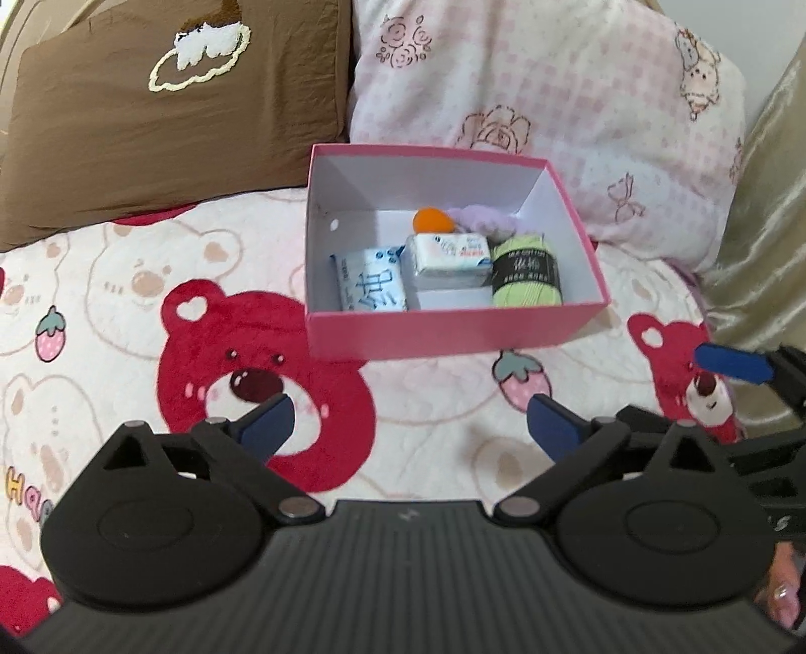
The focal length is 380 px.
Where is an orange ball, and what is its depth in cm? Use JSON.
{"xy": [429, 221], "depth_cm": 43.6}
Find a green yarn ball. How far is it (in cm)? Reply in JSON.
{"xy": [519, 294], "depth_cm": 36.9}
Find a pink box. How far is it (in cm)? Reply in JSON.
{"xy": [365, 191], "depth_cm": 44.1}
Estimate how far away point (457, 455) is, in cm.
34.0
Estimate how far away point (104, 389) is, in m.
0.303
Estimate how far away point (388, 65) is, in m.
0.396
